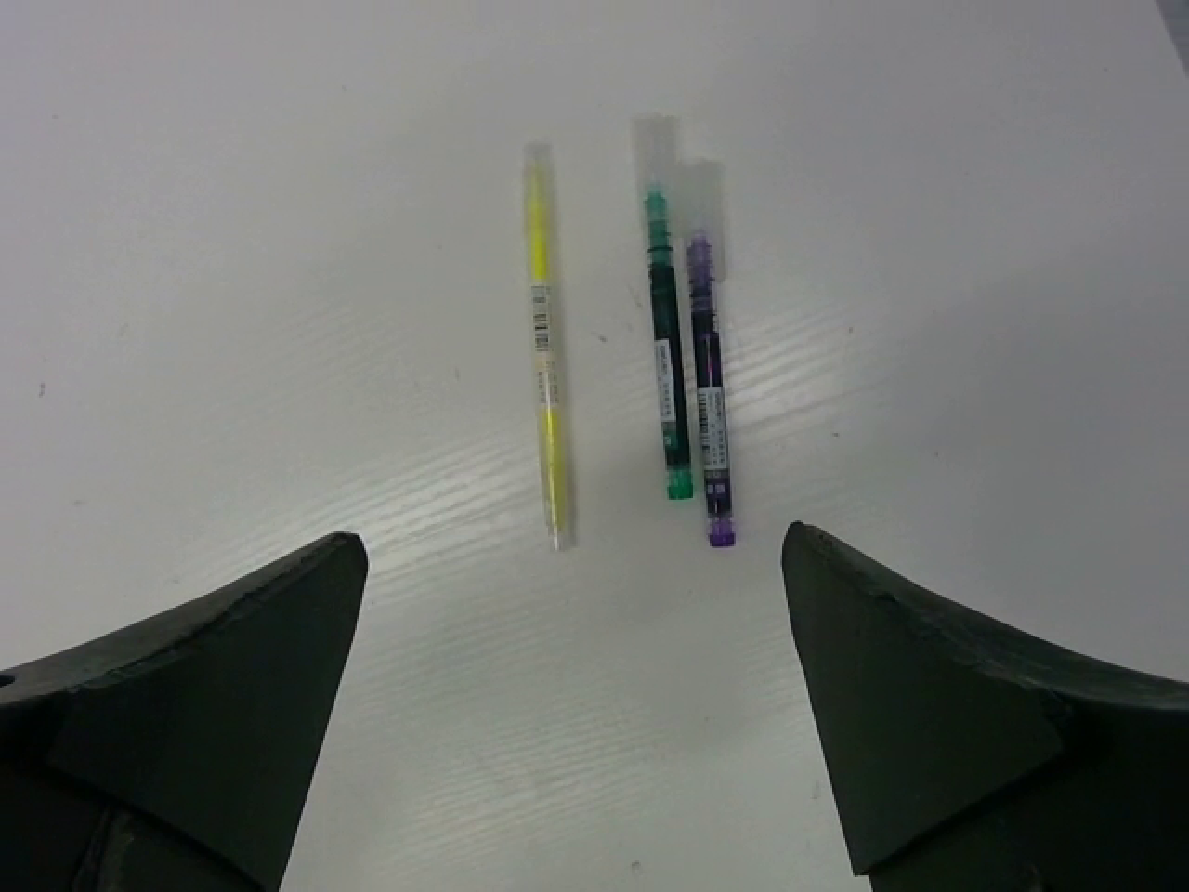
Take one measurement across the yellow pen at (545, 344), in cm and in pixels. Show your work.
Physical size ≈ 15.3 cm
Endpoints: (535, 143), (557, 548)
Size in pixels = √((557 - 535)² + (548 - 143)²) = 406 px
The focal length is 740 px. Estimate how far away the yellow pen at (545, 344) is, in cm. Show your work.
Distance from the camera = focal length · physical size / size in pixels = 740 · 15.3 / 406 = 27.9 cm
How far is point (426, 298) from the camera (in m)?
0.283
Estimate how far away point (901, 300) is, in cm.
26.2
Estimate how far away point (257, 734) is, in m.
0.103
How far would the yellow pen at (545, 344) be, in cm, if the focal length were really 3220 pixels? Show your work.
Distance from the camera = focal length · physical size / size in pixels = 3220 · 15.3 / 406 = 121.3 cm
